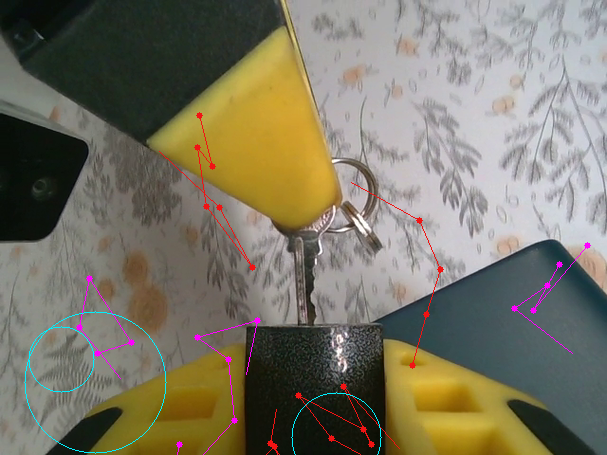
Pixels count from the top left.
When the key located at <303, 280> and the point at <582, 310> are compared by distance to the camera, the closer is the key located at <303, 280>.
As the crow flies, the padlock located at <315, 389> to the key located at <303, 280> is 1 in.
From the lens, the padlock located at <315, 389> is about 3 in away.
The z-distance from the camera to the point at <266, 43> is 3 in.
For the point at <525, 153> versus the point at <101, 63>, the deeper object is the point at <525, 153>.
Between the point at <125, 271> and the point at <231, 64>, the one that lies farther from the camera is the point at <125, 271>.
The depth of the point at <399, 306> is 10 in.
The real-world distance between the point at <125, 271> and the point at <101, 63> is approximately 12 in.
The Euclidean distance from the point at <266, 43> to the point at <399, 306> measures 8 in.
